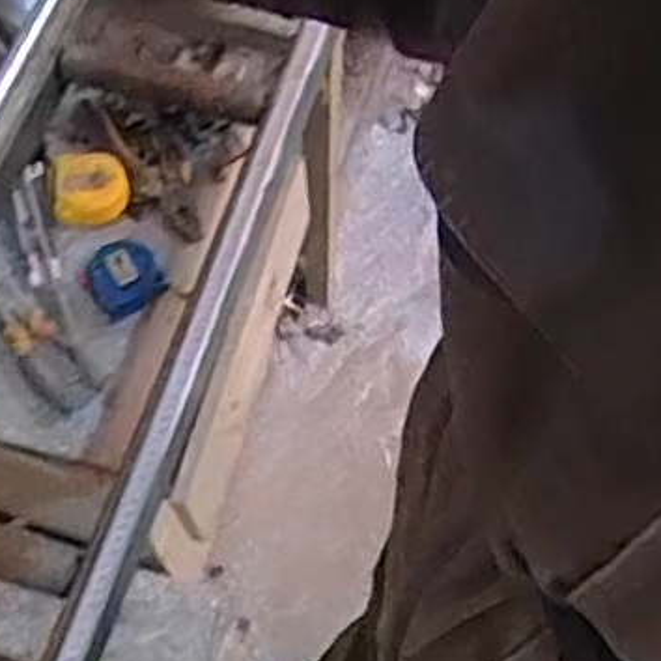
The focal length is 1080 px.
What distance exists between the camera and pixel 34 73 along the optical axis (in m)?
1.007

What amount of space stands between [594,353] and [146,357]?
27.68 inches

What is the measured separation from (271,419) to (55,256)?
0.642 metres

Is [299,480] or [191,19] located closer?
[191,19]

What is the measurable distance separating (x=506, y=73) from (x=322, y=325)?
1.374 meters

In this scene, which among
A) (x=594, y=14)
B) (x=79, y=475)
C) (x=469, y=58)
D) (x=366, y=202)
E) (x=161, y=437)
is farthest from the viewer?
(x=366, y=202)

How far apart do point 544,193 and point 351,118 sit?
140.1cm

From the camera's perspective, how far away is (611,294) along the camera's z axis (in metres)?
0.297

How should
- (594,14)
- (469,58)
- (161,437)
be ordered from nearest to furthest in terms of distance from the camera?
(594,14), (469,58), (161,437)

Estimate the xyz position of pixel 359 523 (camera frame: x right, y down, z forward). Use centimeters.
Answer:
(4.0, 27.0, 150.2)

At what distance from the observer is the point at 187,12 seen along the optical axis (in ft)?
3.671

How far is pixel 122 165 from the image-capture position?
1017 millimetres

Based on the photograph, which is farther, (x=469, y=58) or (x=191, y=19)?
(x=191, y=19)

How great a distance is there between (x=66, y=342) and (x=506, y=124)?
728mm

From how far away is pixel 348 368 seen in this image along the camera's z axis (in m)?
1.647

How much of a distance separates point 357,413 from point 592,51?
132.3 centimetres

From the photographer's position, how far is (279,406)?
160.4 cm

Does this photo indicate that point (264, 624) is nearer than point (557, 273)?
No

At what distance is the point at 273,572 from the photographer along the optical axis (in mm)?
1482

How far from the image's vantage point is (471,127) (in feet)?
1.010

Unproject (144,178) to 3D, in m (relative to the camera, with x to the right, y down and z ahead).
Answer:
(-0.179, -0.146, 1.039)

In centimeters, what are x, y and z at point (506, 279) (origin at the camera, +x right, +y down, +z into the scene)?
(5.1, -1.5, 31.2)

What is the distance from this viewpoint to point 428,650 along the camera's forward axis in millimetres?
546
